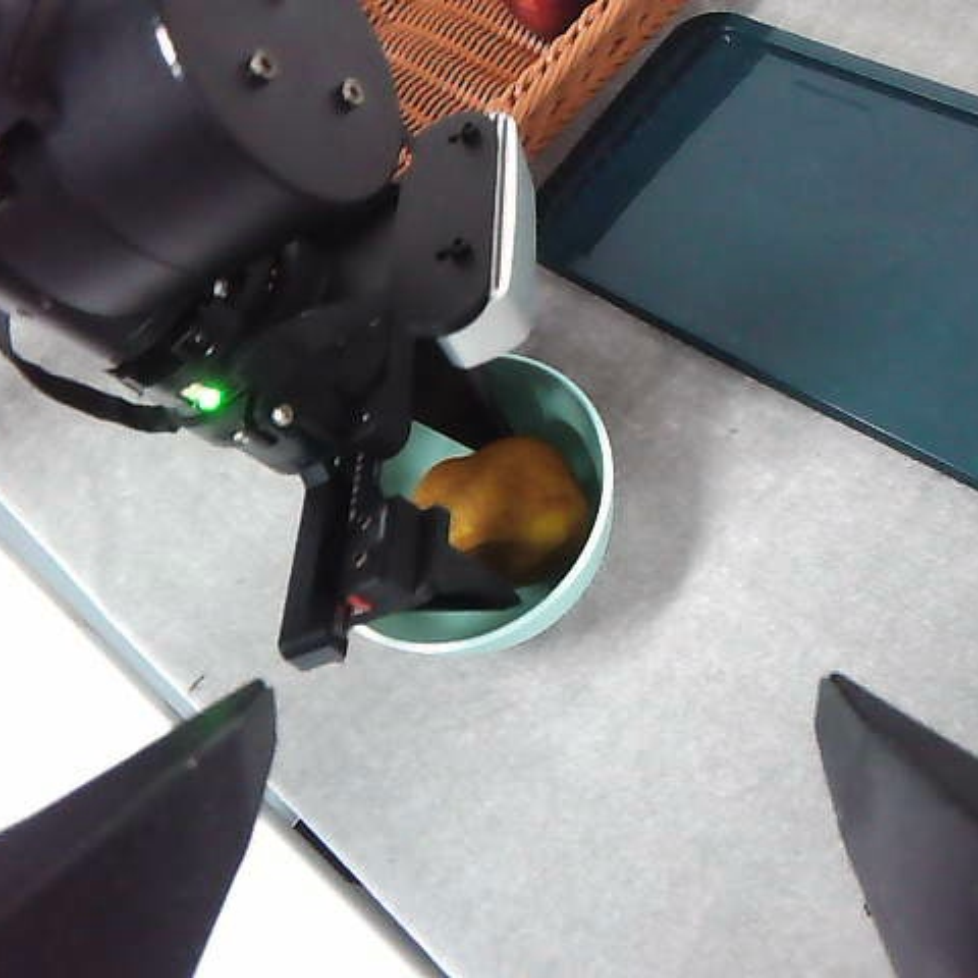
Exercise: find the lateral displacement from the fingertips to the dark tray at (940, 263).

16.2 cm right.

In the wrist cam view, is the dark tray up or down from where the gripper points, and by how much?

2.0 cm up.

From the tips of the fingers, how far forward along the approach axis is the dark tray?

28.3 cm.

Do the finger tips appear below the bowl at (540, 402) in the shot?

Yes.

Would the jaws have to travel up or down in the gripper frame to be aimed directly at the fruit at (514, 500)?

Down.

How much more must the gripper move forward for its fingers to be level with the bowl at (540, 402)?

24.1 cm.

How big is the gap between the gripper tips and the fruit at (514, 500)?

21.1 cm.

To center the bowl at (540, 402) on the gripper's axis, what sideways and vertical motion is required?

0.2 cm left and 2.6 cm down.

